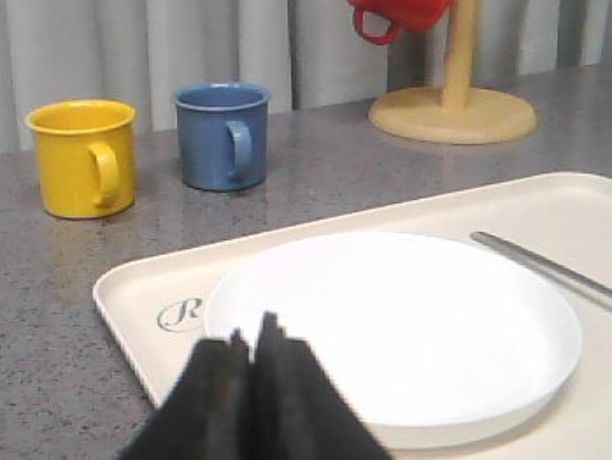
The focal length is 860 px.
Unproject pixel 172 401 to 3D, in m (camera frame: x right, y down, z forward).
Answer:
(-0.016, 0.020, 0.101)

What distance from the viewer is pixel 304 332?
45.7 centimetres

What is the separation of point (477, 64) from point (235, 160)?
414mm

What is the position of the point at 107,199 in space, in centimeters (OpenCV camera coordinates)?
(-14.1, -2.2, 60.3)

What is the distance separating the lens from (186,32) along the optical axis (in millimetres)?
782

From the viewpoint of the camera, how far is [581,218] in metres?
0.605

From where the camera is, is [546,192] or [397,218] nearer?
[397,218]

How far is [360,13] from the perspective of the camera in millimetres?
752

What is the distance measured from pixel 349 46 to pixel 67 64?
0.286 metres

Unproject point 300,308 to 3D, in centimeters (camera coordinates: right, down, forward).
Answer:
(-0.3, 4.4, 48.3)

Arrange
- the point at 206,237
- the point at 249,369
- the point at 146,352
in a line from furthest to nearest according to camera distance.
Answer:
the point at 206,237
the point at 146,352
the point at 249,369

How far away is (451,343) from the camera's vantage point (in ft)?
1.474

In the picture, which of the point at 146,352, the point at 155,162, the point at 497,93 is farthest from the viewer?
the point at 497,93

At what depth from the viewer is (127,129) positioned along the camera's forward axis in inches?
23.81

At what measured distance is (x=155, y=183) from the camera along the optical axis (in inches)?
26.59

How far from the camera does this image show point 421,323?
18.42 inches

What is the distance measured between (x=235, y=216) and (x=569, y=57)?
0.571 meters

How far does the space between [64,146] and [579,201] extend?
36.9 cm

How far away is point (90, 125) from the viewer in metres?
0.632

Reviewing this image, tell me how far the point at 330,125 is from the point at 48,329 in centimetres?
41.3

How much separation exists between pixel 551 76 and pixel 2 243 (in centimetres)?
65.2

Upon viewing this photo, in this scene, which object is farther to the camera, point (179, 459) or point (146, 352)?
point (146, 352)

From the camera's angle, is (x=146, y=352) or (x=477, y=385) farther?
(x=146, y=352)
